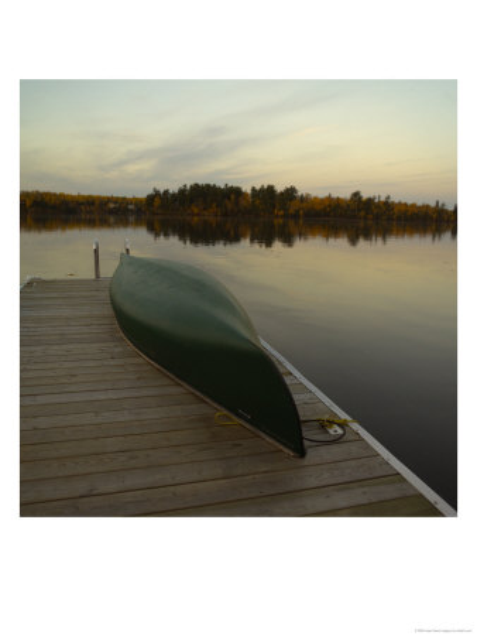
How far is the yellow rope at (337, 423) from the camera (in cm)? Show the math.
Opposite edges: (313, 421), (355, 421)
True size ~ 31.5 cm
Size in pixels = 355 - 313 = 42 px
Focal length ~ 400 px
Distance = focal length * true size / size in pixels = 400 * 31.5 / 42 = 300.0 cm
